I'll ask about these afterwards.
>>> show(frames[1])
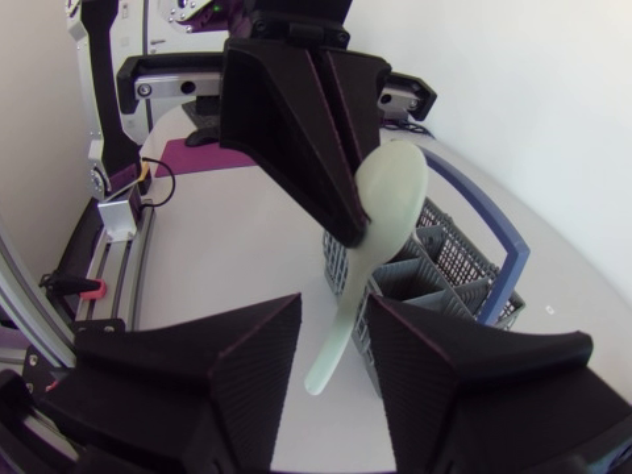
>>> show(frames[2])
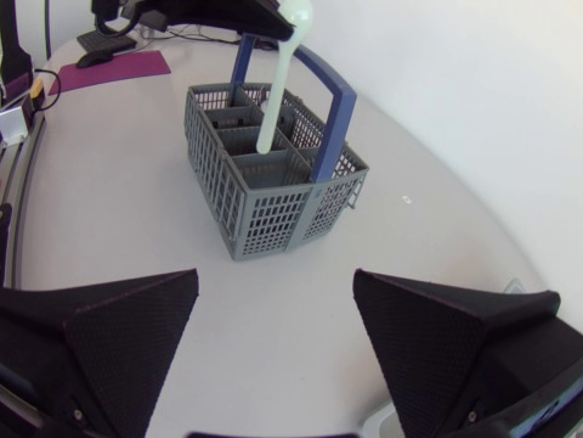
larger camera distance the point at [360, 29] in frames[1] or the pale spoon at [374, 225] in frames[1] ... the point at [360, 29] in frames[1]
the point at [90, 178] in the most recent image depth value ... 326mm
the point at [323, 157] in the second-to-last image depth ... 91mm
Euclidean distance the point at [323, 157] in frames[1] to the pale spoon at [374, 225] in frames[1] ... 27mm
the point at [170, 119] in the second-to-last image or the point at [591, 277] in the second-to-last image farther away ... the point at [170, 119] in the second-to-last image
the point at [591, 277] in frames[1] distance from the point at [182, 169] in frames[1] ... 994mm
